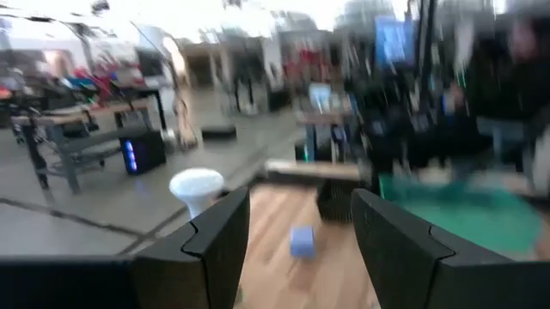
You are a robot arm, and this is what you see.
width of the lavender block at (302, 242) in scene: 4.5 centimeters
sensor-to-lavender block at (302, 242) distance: 51.8 centimeters
